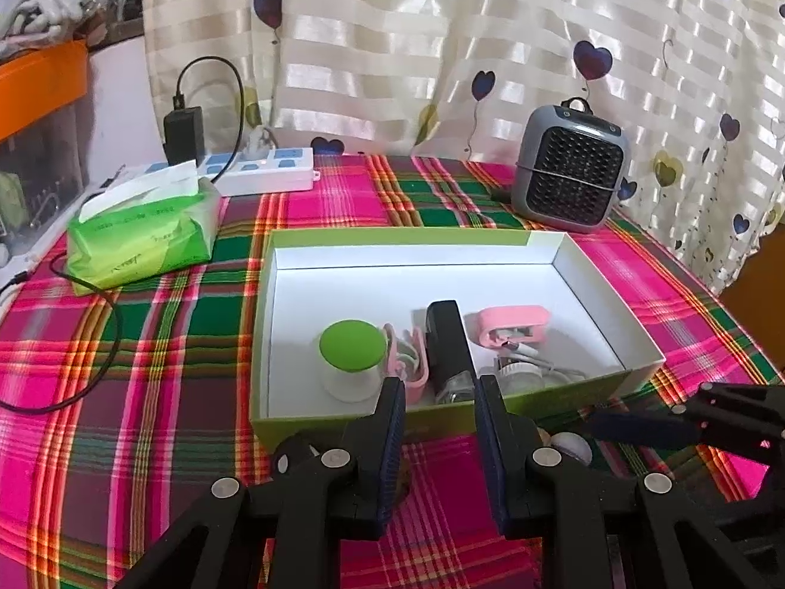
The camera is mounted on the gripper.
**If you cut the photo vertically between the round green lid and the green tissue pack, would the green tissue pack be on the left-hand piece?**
Yes

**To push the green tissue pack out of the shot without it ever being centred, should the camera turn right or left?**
Right

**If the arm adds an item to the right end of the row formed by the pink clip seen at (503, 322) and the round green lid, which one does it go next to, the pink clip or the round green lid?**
The pink clip

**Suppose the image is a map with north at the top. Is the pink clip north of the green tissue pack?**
No

